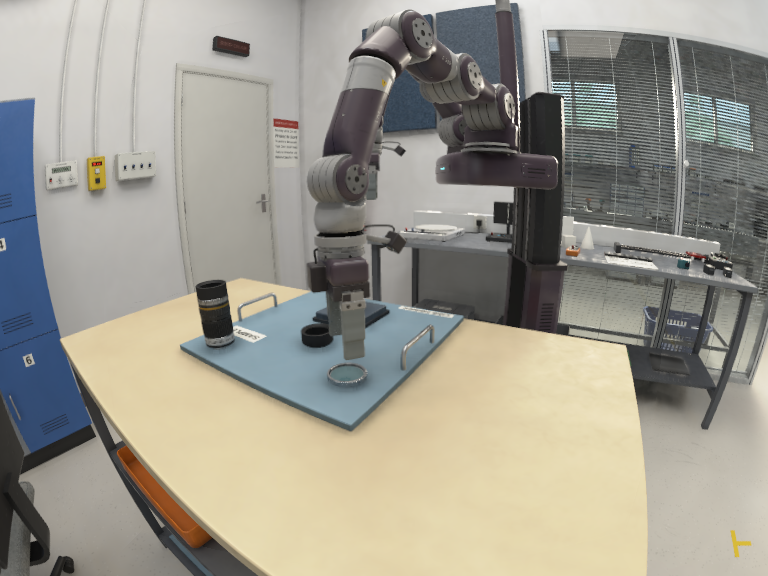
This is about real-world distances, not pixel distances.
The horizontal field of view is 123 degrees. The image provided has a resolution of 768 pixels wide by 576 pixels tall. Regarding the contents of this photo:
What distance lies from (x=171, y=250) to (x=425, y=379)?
213.8 cm

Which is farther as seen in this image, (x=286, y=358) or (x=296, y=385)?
(x=286, y=358)

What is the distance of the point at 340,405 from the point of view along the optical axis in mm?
450

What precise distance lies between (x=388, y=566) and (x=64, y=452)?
6.445ft

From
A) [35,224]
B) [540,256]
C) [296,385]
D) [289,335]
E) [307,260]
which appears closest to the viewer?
[296,385]

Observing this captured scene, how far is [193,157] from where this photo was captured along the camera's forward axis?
2067 mm

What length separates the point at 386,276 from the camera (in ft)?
9.191

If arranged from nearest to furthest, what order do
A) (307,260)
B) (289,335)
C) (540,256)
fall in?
1. (289,335)
2. (540,256)
3. (307,260)

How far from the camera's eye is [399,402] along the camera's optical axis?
47.5cm

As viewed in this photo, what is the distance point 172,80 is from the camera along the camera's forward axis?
1.770 m

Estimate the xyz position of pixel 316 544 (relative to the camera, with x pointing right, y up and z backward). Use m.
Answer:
(-0.059, -0.225, -0.254)

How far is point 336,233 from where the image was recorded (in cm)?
44.2

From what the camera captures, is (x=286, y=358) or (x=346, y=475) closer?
(x=346, y=475)

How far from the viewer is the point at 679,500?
91.0cm

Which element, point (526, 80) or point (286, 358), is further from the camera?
point (526, 80)

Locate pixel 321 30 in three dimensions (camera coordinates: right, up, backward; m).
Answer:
(-0.539, 2.221, -2.490)

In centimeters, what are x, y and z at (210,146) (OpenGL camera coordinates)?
(-121.6, 99.2, -216.4)

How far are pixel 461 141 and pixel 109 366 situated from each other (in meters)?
1.116

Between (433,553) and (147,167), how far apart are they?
90.23 inches

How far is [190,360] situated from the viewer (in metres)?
0.580

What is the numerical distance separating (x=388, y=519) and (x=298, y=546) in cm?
8.7

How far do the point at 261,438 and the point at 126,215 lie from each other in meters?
2.029

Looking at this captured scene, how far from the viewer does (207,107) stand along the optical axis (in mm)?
2062
